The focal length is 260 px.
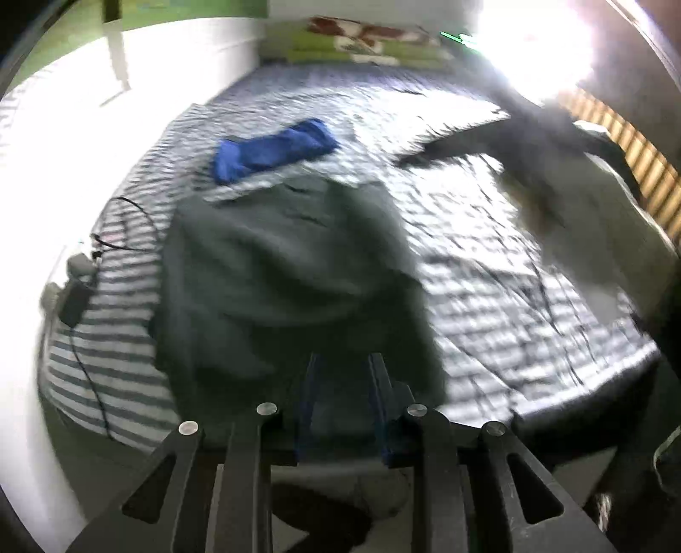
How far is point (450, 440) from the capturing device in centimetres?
6.1

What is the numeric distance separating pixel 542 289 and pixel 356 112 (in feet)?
1.84

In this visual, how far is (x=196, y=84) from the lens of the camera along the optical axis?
628 mm

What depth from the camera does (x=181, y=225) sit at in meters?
0.23

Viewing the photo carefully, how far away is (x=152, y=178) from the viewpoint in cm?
41.7

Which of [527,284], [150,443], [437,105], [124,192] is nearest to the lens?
[150,443]

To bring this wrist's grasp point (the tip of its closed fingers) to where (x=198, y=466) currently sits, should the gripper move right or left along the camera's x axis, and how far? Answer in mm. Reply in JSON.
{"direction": "left", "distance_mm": 39}

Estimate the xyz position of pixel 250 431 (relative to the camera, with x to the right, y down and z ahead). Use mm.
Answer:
(-26, 41, 65)

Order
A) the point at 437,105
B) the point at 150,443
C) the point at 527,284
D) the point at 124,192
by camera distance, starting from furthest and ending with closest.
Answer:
the point at 437,105 > the point at 124,192 > the point at 527,284 > the point at 150,443

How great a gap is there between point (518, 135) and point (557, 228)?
7.9 cm

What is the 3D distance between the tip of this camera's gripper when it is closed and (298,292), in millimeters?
108

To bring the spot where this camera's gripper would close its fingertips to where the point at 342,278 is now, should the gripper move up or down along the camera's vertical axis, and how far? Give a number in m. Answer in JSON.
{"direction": "up", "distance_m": 0.045}

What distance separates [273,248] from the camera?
0.24m

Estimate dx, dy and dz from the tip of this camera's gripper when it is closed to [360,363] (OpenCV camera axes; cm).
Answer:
(1.5, 2.4, 7.7)

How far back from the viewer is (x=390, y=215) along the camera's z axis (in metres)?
0.29

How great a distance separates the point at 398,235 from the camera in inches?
10.71

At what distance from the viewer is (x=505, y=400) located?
0.690 feet

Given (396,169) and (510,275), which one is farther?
(396,169)

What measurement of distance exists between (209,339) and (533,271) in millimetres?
392

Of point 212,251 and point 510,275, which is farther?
point 510,275

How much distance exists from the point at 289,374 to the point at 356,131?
0.49 m

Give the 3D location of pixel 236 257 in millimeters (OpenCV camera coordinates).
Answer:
(-98, -30, 232)

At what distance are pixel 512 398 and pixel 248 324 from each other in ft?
0.87

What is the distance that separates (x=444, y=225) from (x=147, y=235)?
447mm

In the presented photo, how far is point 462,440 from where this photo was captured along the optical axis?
0.210 ft

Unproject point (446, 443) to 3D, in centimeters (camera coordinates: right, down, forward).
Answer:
(2.9, 4.3, 6.0)

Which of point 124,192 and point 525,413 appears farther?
point 124,192
